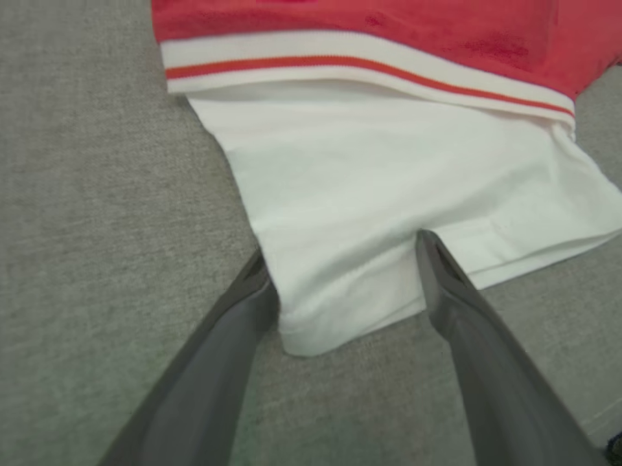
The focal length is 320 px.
Question: i need the depth for the point at [311, 133]
Answer: 0.110 m

Question: What distance separates the point at [98, 121] from the camera?
Answer: 0.106 m

Question: distance from camera to the point at [236, 55]?
Answer: 0.107 m

Question: Does the camera see the point at [192, 110] at a greater distance than the point at [194, 276]? (yes/no)
Answer: yes

Question: Which is at less depth: the point at [531, 184] or the point at [97, 414]?
Answer: the point at [97, 414]

